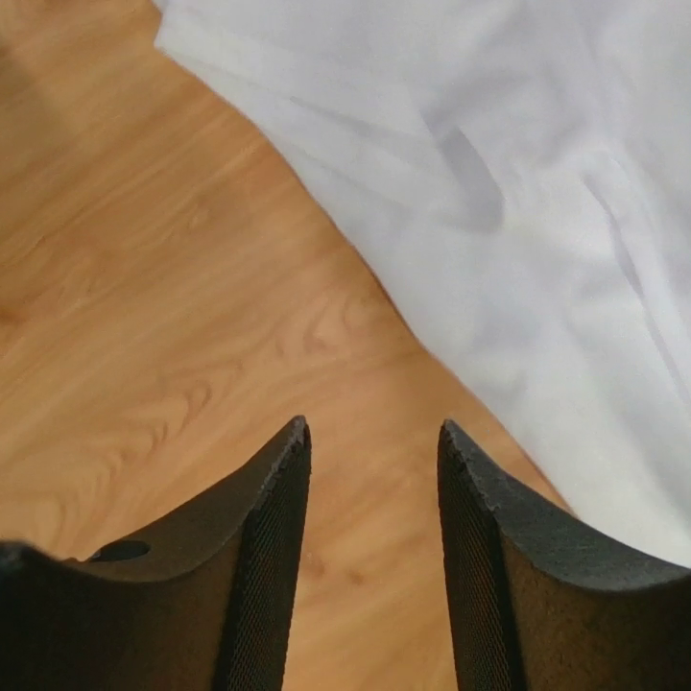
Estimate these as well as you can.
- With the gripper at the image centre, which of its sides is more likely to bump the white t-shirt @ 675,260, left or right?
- Right.
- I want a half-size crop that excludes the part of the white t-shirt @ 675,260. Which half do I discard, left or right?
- Right.
